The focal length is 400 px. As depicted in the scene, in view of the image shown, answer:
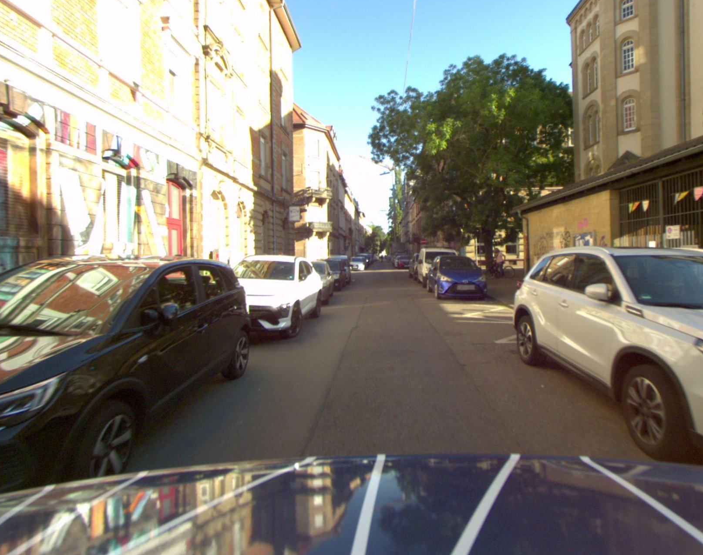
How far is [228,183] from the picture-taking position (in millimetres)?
15173

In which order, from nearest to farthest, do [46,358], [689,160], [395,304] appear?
1. [46,358]
2. [689,160]
3. [395,304]

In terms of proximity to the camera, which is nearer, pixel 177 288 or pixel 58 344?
pixel 58 344

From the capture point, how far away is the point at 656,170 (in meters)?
8.05

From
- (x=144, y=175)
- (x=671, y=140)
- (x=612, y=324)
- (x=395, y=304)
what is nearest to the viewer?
(x=612, y=324)

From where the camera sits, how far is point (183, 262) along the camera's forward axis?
12610mm

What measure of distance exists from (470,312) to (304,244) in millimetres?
30085

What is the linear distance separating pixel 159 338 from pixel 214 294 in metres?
1.60

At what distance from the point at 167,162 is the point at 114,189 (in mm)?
2044

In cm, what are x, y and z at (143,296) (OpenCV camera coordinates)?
(-177, 16, 360)

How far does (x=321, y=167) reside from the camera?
132 feet

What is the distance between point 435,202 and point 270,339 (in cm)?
1854

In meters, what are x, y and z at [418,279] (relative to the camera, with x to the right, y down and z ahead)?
(3.75, 0.05, 21.39)

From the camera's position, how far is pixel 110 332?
308 centimetres

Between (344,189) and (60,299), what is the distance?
58733 mm

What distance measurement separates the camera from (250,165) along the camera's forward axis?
18050 mm

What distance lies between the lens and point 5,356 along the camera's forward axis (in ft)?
9.46

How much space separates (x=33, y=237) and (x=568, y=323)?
333 inches

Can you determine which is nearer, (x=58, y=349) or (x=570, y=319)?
(x=58, y=349)

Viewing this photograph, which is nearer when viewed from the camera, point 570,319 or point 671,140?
point 570,319

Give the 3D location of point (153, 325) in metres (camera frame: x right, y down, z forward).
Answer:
(-1.68, 0.40, 3.60)

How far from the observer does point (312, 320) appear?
10355mm

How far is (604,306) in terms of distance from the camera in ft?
11.2
